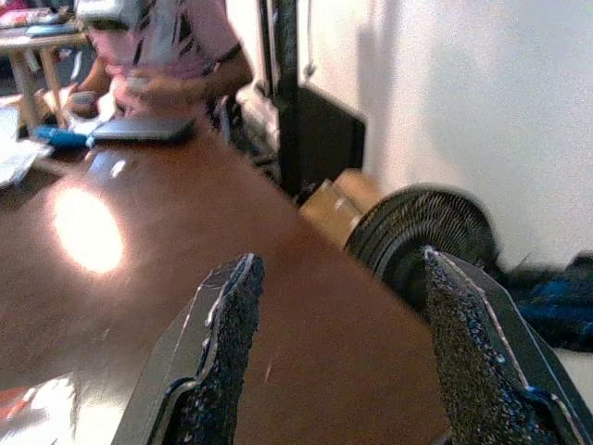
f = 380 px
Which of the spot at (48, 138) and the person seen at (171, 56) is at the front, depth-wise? spot at (48, 138)
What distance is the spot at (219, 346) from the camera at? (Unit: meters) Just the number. 0.075
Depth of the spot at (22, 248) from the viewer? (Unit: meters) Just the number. 0.382
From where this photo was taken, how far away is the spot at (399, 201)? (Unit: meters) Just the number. 0.660
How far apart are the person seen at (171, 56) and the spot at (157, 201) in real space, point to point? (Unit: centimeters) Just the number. 68.6
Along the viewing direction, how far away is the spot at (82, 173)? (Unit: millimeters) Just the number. 517
